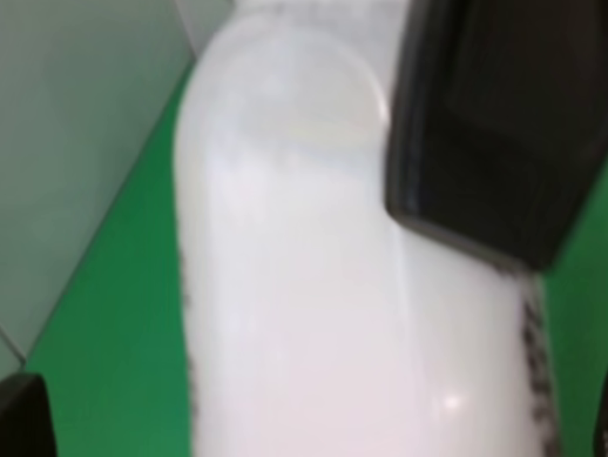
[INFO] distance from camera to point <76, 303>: 0.553 metres.
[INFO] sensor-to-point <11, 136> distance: 0.499 metres.
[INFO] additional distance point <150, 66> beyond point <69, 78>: 0.088 metres.
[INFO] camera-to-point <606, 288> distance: 0.446 metres.
